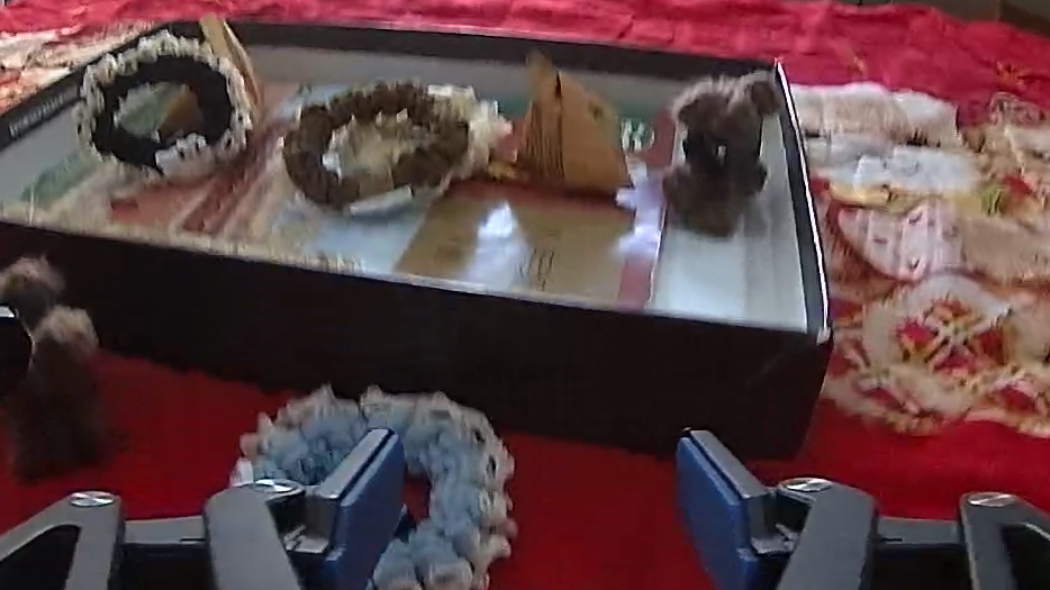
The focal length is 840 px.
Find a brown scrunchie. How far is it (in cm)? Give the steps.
Position in the image: (437, 156)
Opposite edges: (286, 163), (465, 121)
Size in the image = √((465 − 286)² + (163 − 121)²) = 184 px
Actual size ≈ 6.8 cm
Distance = focal length × actual size ÷ size in the image = 840 × 6.8 ÷ 184 = 31.0 cm
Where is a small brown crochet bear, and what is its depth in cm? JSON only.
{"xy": [51, 416], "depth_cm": 18.4}
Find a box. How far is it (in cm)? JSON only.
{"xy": [718, 344], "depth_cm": 18.9}
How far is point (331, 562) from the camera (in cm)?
8.7
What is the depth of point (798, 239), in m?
0.255
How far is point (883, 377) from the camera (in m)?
0.236
